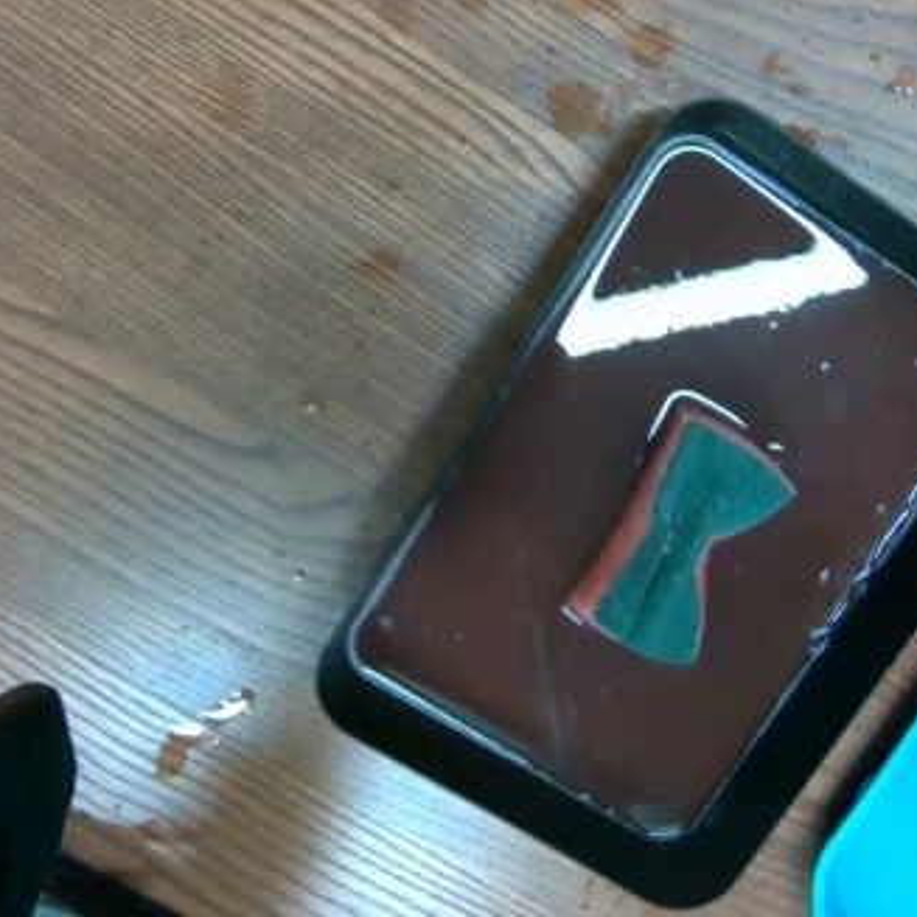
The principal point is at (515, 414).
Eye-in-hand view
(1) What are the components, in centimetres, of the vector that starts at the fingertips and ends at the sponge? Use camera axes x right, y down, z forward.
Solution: (8.1, -0.4, 27.1)
